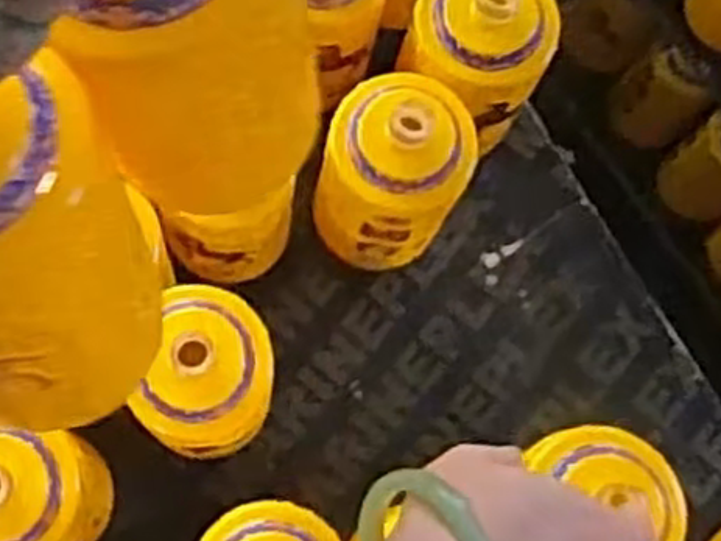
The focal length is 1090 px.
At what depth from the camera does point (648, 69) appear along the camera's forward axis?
1.202m

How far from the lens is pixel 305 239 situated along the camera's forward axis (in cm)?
78.4

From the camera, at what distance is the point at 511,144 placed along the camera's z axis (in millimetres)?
834

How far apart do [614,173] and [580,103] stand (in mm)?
95

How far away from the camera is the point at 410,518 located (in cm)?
45.4

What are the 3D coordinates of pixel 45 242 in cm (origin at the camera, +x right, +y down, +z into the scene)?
(-8.6, -0.8, 29.2)

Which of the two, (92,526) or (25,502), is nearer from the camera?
(25,502)

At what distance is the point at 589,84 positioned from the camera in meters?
1.339

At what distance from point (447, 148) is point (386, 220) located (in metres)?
0.062

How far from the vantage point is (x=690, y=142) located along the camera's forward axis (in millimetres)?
1171

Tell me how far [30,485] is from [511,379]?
351 mm

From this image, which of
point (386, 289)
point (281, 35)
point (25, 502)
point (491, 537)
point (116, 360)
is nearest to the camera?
point (281, 35)

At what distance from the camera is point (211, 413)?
0.599 m

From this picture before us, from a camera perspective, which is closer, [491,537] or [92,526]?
[491,537]

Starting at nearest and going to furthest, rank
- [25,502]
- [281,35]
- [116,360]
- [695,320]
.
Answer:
[281,35], [116,360], [25,502], [695,320]

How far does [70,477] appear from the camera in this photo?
604 mm

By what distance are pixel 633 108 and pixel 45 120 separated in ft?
3.383

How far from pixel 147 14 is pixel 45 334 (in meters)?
0.099

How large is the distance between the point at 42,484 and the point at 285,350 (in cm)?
23.9

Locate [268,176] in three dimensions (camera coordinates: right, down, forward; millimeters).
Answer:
(-35, -35, 412)

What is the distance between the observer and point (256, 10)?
1.026 ft

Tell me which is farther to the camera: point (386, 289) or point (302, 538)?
point (386, 289)

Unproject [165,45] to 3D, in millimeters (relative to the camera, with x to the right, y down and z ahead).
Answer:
(-55, -64, 305)
